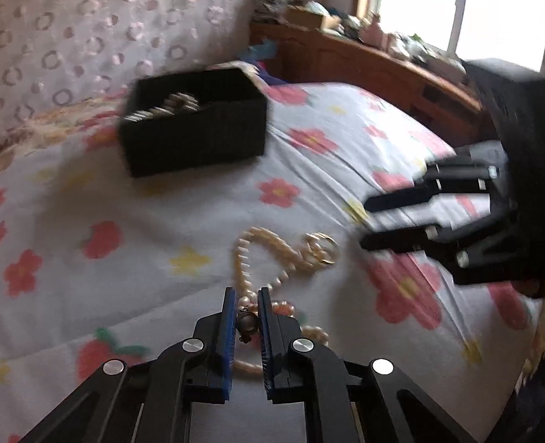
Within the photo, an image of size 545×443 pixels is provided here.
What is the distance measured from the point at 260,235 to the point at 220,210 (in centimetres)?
3.8

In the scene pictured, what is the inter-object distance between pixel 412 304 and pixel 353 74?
5.046 ft

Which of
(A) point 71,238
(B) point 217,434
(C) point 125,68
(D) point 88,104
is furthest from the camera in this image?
(C) point 125,68

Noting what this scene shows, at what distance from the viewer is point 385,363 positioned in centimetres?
6.7

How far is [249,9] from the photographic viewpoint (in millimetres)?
1614

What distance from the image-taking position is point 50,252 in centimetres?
14.1

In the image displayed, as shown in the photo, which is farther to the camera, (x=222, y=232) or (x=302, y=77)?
(x=302, y=77)

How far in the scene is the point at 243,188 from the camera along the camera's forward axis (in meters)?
0.206

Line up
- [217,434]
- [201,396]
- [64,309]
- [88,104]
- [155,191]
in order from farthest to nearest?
[88,104], [155,191], [64,309], [217,434], [201,396]

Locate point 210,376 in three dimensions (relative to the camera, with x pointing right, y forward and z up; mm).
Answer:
(-18, 65, -46)

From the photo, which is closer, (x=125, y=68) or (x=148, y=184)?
(x=148, y=184)

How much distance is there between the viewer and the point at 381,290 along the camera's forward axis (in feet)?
0.514

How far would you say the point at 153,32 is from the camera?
1.360 meters

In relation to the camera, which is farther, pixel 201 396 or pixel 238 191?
pixel 238 191

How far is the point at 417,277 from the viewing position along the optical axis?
0.166 meters

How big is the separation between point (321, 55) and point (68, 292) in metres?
1.771

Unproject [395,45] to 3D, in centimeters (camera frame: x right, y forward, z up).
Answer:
(76.4, 114.6, 104.4)

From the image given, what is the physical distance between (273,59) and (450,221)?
1867mm

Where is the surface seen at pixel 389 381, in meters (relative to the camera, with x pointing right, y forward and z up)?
(0.035, 0.058, -0.045)

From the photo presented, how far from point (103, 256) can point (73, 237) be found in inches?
1.52

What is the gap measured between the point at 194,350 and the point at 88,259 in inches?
5.02

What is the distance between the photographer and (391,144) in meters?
0.293

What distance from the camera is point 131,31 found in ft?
4.088
